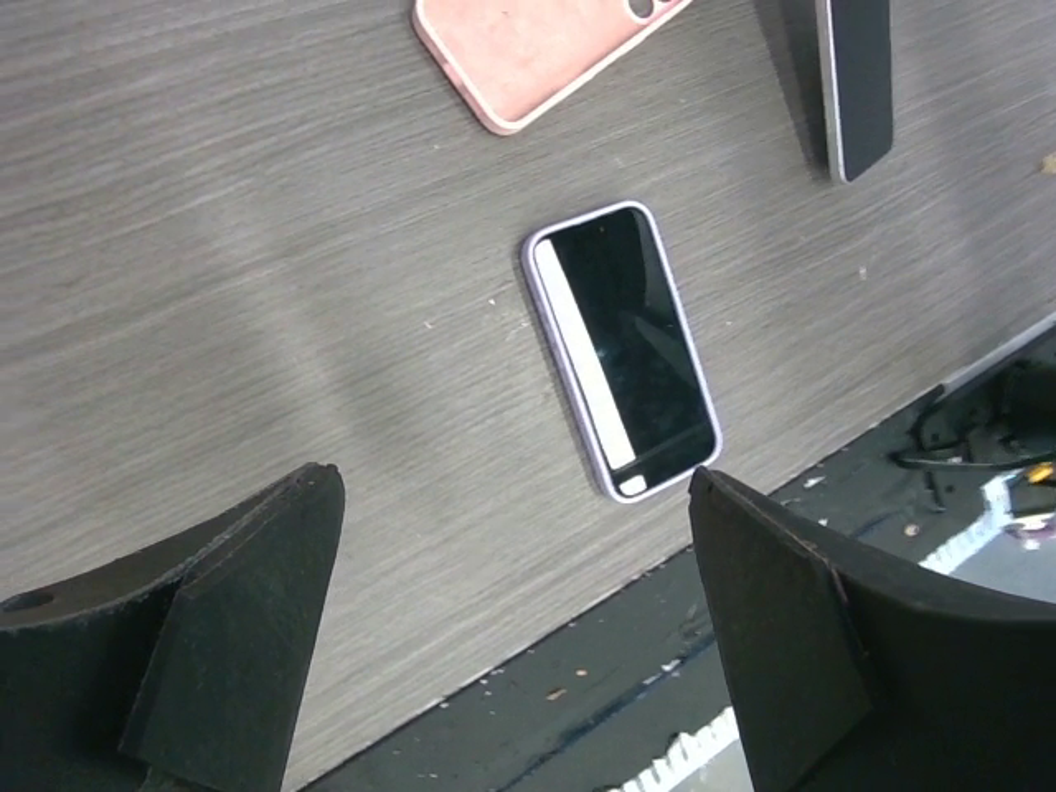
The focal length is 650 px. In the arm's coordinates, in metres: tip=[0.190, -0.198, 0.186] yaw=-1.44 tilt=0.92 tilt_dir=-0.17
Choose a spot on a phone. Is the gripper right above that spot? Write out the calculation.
Phone: pixel (596, 268)
Spot straight below the gripper: (386, 432)
Error right in the image ~ 0.105 m
Error up in the image ~ 0.082 m
Image right, in the arm's axes = (cos(yaw), sin(yaw)) = (cos(-1.44), sin(-1.44)) = (0.130, -0.991)
Image up, in the arm's axes = (-sin(yaw), cos(yaw)) = (0.991, 0.130)
Move = error right * image right + error up * image up = 0.105 * (0.130, -0.991) + 0.082 * (0.991, 0.130) = (0.095, -0.093) m
New position = tip + move = (0.190, -0.198) + (0.095, -0.093) = (0.285, -0.291) m
Distance to move = sqrt(0.095**2 + (-0.093)**2) = 0.133 m
Lined up (within 0.02 m)? 0.133 >= 0.02, so no
